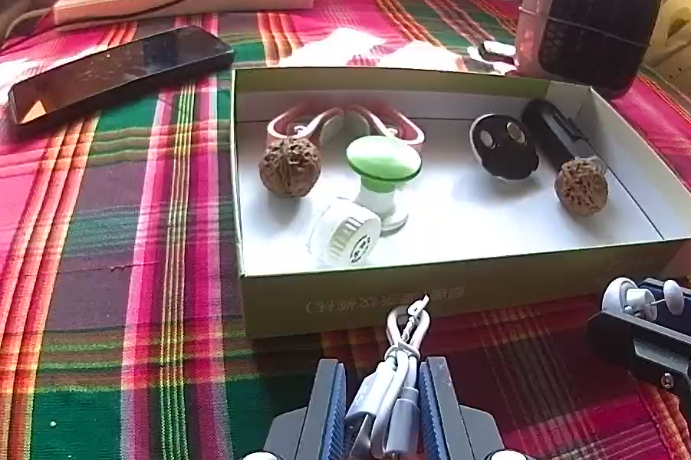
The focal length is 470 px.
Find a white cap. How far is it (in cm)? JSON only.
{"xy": [343, 234], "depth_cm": 17.4}
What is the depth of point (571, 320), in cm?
19.9
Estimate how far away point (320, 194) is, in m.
0.224
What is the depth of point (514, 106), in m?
0.294
